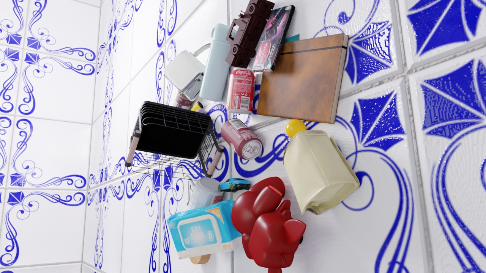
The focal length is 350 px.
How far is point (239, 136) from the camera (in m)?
0.796
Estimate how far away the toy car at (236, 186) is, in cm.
85.0
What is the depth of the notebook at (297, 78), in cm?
72.5
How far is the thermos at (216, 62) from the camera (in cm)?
96.1
